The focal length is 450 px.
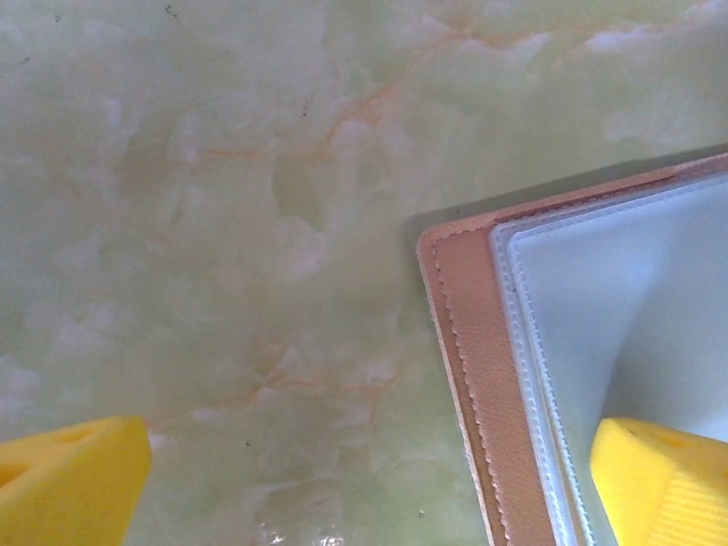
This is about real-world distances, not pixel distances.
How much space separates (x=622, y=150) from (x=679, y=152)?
0.013m

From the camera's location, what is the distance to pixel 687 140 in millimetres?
105

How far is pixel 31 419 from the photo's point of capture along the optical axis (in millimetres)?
109

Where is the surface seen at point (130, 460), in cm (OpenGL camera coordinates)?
(-4.7, -3.7, -8.8)

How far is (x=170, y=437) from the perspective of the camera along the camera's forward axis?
0.351 feet

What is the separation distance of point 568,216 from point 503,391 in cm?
4.0

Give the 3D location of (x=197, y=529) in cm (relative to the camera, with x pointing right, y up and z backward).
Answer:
(-4.0, -6.1, -10.6)

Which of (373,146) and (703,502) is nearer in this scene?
(703,502)

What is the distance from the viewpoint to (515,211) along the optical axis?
10.6 cm

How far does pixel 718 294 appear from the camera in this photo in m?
0.093

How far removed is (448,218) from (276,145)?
4.5cm

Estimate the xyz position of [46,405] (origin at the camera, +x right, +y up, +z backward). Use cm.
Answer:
(-7.8, -3.3, -10.9)

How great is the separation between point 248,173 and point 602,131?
8.5 centimetres

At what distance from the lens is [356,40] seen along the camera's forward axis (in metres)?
0.109

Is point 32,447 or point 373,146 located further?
point 373,146

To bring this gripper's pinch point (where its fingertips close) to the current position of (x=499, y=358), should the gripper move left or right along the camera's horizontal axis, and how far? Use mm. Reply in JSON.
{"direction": "right", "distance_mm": 28}

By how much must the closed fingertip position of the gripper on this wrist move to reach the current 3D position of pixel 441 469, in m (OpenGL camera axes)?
(0.017, -0.016, -0.009)

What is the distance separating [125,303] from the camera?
4.28 inches

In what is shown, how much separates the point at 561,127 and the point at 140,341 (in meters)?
0.114

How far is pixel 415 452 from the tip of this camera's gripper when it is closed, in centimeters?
1.9

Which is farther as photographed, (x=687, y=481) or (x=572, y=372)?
(x=572, y=372)

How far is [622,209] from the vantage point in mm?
92

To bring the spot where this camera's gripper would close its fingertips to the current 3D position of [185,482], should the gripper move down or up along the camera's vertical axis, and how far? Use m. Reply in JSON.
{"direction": "down", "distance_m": 0.021}

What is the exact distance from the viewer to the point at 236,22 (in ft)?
0.362
